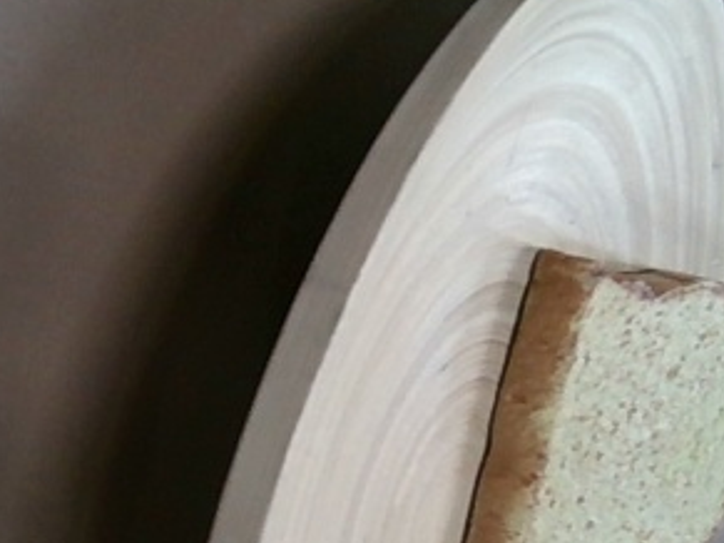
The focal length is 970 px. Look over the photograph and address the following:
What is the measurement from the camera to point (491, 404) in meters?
0.28

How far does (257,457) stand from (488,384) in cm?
15.5

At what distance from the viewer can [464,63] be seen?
0.511ft

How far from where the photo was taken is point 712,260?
1.166 feet

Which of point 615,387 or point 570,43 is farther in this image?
point 615,387

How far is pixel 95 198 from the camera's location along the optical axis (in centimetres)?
15.6

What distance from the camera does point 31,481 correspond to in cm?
15.3

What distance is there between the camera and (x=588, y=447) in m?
0.29

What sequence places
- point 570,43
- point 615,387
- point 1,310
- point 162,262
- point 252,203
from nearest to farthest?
point 1,310, point 162,262, point 252,203, point 570,43, point 615,387

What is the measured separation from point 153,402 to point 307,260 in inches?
2.14

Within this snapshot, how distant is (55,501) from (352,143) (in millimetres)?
106

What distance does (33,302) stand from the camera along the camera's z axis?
0.485 feet

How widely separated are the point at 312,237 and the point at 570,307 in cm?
8.9

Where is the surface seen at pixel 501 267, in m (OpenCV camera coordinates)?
(0.036, 0.000, 0.261)

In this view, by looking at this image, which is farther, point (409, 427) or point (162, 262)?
point (409, 427)

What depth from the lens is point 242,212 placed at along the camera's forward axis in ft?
0.63

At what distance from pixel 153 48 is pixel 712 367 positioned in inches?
9.58

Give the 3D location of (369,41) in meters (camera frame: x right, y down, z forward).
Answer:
(0.001, -0.050, 0.221)

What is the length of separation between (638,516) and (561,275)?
0.10 m

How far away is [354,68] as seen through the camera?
0.22 meters

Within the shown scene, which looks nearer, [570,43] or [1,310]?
[1,310]

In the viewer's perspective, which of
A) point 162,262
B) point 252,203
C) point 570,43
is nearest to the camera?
point 162,262

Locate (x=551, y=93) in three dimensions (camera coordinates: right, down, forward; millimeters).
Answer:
(42, -40, 230)
